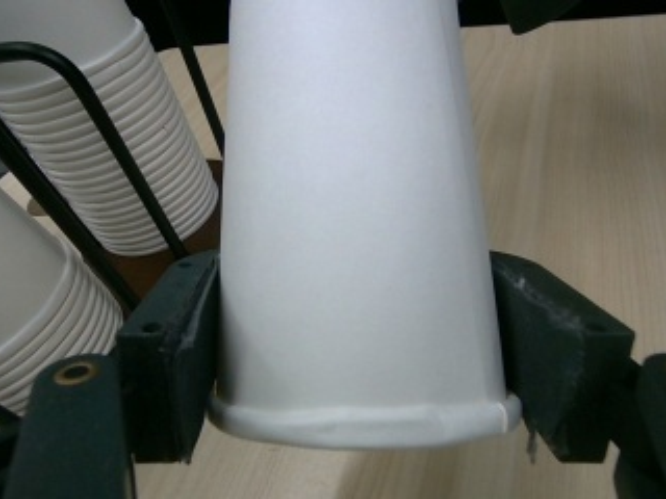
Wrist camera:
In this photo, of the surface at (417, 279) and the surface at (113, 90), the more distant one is the surface at (113, 90).
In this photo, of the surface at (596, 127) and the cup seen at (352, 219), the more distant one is the surface at (596, 127).
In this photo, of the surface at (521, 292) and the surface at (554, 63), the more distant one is the surface at (554, 63).
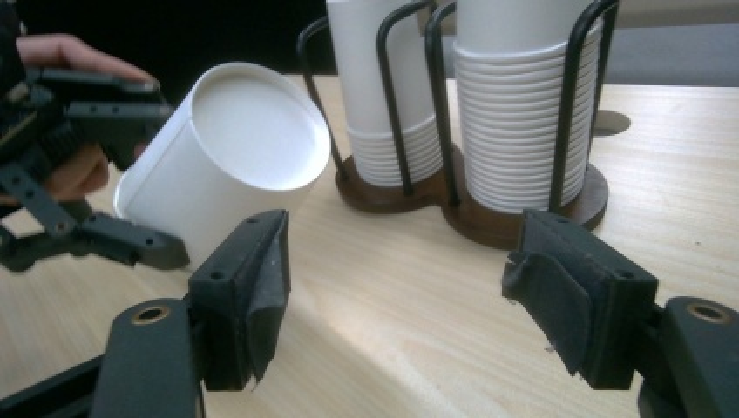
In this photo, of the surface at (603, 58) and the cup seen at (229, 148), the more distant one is the surface at (603, 58).
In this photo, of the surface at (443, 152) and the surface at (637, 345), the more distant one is the surface at (443, 152).
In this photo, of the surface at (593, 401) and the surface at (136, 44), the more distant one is the surface at (136, 44).
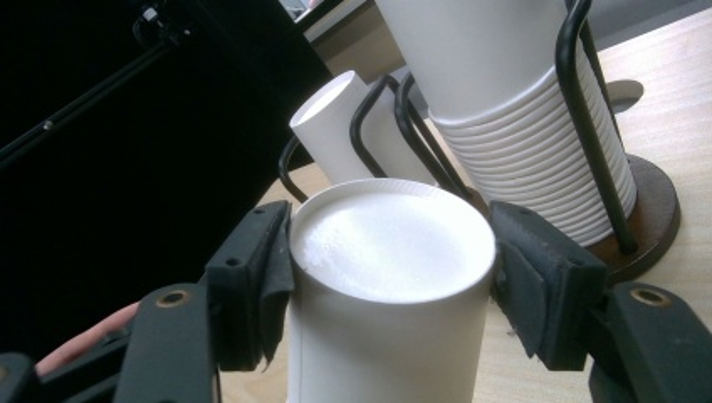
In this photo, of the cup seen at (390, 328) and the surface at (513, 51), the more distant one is the surface at (513, 51).
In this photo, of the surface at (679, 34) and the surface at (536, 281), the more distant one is the surface at (679, 34).
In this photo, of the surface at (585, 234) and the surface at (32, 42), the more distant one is the surface at (32, 42).
